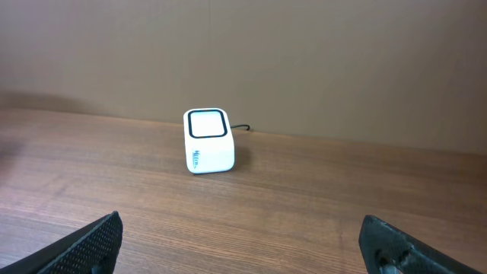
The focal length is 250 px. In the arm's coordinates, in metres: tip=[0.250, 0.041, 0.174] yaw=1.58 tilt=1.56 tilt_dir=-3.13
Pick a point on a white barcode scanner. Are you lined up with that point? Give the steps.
White barcode scanner: pixel (208, 138)
Spot straight below the gripper: below the image
Offset right in the image ≈ -0.058 m
Offset up in the image ≈ 0.349 m
Image right, in the arm's axes = (cos(yaw), sin(yaw)) = (cos(1.58), sin(1.58)) = (-0.009, 1.000)
Image up, in the arm's axes = (-sin(yaw), cos(yaw)) = (-1.000, -0.009)
Move = offset right · image right + offset up · image up = -0.058 · (-0.009, 1.000) + 0.349 · (-1.000, -0.009) = (-0.348, -0.061) m
Goal = tip + move = (0.250, 0.041) + (-0.348, -0.061) = (-0.098, -0.020) m
Length of the move = √((-0.348)² + (-0.061)²) = 0.353 m
Lined up (within 0.02 m)? 0.353 ≥ 0.02, so no
